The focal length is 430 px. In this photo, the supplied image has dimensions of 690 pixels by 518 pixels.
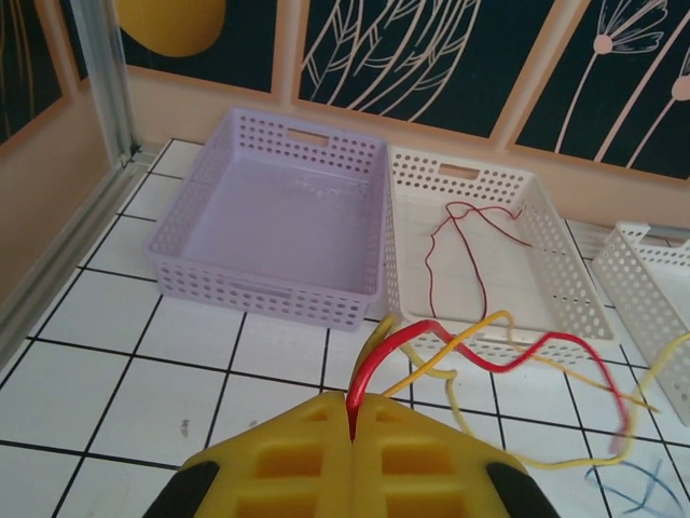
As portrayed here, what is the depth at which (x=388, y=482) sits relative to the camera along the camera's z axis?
0.06 m

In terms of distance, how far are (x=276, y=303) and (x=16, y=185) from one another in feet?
1.08

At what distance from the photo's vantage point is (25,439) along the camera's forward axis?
369mm

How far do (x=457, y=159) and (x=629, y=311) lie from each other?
1.083ft

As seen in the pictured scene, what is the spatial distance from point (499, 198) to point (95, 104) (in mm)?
650

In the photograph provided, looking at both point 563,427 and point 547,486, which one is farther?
point 563,427

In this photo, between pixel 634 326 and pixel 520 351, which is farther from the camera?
pixel 634 326

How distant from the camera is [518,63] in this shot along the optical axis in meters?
0.59

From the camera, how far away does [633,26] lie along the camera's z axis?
0.55 m

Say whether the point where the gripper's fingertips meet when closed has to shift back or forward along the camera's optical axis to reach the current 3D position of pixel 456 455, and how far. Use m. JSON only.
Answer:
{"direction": "back", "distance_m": 0.027}

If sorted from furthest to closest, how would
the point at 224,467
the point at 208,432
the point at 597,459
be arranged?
the point at 597,459 → the point at 208,432 → the point at 224,467

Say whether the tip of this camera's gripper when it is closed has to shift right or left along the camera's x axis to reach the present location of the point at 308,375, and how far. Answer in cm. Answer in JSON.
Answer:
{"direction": "left", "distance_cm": 3.8}

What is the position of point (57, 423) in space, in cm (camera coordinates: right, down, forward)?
(-25.8, 14.7, 38.2)

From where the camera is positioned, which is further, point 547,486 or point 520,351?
point 520,351

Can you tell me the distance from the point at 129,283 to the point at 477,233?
0.50 metres

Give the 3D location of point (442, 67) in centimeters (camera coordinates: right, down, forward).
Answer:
(14.2, -27.6, 60.5)

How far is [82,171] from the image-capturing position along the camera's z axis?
60.5 centimetres

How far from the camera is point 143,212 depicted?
582 mm

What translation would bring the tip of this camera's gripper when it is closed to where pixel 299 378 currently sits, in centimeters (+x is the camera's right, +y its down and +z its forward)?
(-4.8, 9.1, 36.3)

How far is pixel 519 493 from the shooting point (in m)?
0.06

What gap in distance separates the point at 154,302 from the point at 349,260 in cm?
25.1

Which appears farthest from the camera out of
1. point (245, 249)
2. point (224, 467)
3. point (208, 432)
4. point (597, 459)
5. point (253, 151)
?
point (253, 151)

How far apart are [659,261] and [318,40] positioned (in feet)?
2.07

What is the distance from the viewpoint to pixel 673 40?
56.2 centimetres

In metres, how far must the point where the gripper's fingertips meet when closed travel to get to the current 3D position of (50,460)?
0.39

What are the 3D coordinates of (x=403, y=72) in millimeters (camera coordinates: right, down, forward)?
(88, -272, 613)

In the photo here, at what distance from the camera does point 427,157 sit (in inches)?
26.41
